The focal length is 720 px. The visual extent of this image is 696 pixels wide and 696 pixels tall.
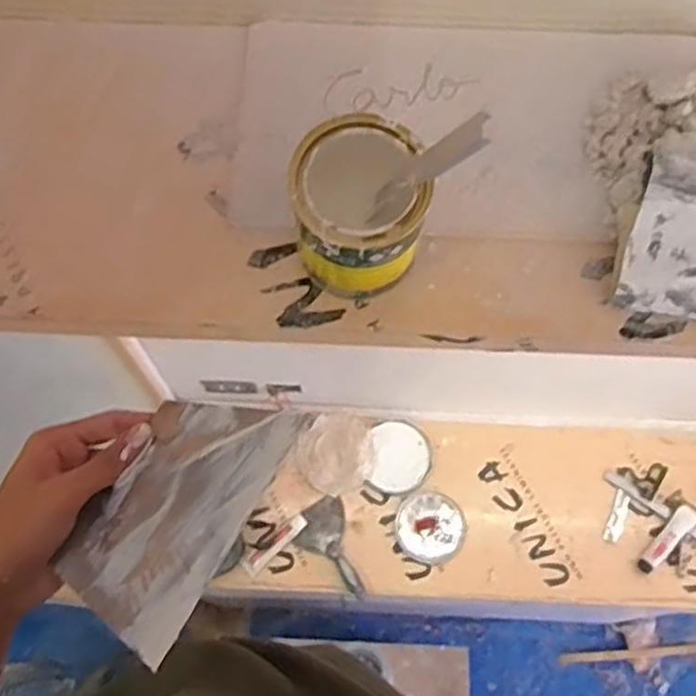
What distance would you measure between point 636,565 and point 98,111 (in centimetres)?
145.7

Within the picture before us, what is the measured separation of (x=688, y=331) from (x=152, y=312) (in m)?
0.470

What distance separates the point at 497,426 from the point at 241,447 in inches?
53.99

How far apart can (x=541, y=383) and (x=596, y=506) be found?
0.306m

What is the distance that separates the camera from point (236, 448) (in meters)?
0.400

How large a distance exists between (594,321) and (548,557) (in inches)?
44.00

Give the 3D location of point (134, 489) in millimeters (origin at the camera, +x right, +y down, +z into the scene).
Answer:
(-119, 79, 405)

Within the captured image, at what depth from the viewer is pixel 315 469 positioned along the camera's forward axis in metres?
1.665

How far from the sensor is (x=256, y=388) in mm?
1647

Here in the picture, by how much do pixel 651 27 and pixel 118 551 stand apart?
0.688m

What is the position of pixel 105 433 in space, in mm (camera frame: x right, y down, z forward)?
(-145, 51, 432)

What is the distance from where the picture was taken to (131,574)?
1.217 ft

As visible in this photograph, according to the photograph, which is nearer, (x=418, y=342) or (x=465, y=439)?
(x=418, y=342)

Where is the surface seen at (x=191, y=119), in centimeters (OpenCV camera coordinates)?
(-15.0, -21.8, 68.7)

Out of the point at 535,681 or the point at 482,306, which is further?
the point at 535,681

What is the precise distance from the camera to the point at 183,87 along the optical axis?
0.692 meters

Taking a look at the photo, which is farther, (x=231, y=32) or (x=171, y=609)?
(x=231, y=32)

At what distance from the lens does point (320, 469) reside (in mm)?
1662

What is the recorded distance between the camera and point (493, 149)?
676 millimetres

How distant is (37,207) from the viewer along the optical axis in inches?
25.71

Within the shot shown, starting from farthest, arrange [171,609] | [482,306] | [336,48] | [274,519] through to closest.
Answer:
[274,519]
[336,48]
[482,306]
[171,609]

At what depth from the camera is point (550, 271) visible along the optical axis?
642 mm

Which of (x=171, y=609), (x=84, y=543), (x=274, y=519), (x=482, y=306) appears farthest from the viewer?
(x=274, y=519)
